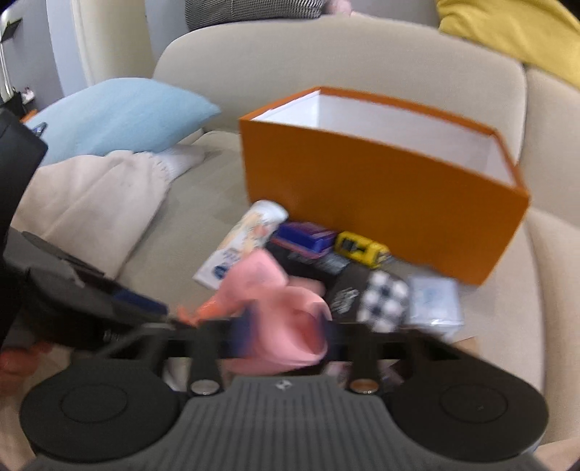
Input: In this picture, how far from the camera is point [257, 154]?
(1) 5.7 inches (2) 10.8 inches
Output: 2
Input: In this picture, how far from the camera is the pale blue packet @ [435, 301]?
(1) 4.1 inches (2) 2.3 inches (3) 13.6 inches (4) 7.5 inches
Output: 4
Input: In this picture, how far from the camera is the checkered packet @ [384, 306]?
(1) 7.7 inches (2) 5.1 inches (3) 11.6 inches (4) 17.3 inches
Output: 1
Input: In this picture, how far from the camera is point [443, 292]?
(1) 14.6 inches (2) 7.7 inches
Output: 2
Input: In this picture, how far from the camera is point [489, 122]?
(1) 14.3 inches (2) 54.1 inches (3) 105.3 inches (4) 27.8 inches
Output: 1
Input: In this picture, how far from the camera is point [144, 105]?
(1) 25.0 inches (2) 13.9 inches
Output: 2
